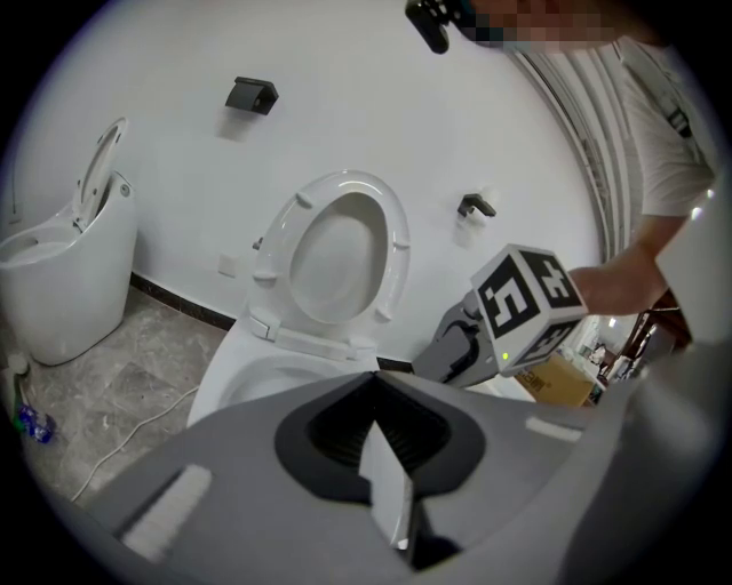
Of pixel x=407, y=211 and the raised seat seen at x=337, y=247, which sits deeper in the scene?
Pixel x=407, y=211 is farther.
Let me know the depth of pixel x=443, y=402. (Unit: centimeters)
The depth is 6.2 centimeters.
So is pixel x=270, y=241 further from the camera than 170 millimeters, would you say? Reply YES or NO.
YES
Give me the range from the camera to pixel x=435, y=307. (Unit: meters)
0.935 meters, roughly.
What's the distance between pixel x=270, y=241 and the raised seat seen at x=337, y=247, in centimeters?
approx 16.2 centimeters
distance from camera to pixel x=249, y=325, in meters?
Roughly 0.363 meters from the viewpoint.
